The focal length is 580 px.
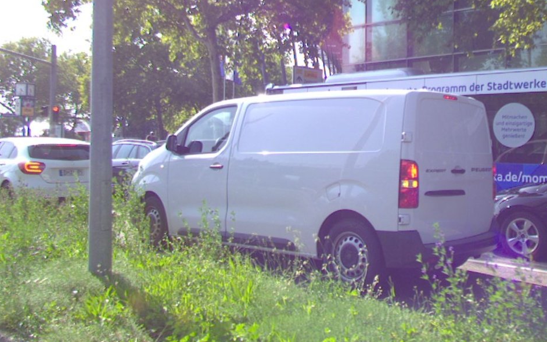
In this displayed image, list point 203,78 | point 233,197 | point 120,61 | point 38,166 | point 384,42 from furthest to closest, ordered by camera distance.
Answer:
point 203,78
point 120,61
point 384,42
point 38,166
point 233,197

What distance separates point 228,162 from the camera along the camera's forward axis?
21.2 ft

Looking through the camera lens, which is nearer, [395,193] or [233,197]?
[395,193]

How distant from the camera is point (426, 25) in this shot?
54.1 feet

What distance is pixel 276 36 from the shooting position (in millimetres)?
26621

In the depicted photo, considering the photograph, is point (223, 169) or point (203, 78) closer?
point (223, 169)

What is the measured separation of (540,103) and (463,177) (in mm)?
6162

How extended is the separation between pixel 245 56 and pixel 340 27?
8139mm

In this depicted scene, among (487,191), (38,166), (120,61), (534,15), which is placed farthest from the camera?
(120,61)

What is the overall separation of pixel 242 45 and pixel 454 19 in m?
12.6

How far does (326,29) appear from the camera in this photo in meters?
21.7

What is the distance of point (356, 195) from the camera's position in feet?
16.9

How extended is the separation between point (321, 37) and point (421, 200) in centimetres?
2181

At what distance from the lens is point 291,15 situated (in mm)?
24022

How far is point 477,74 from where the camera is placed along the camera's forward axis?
33.7 ft

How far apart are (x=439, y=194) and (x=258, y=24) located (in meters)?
21.6

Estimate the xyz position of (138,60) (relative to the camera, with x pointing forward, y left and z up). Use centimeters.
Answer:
(5300, 1176, 960)

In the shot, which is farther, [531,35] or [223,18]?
[223,18]

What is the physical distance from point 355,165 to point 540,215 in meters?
3.15

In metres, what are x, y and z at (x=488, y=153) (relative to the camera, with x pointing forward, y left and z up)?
(5.73, -2.21, 0.16)

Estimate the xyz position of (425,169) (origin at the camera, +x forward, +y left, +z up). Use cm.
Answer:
(495, -133, 0)

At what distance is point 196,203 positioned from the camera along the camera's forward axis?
6867 mm

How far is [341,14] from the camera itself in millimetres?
20588
